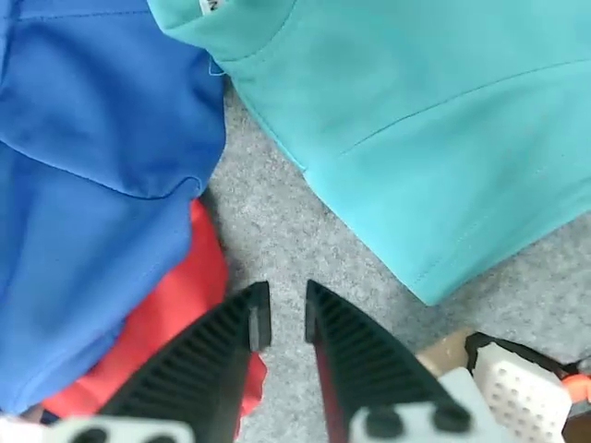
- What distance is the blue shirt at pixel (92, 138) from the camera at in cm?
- Around 15.4 centimeters.
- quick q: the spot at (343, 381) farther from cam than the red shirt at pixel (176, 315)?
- No
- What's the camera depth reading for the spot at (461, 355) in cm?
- Roughly 24.5 centimeters from the viewpoint.
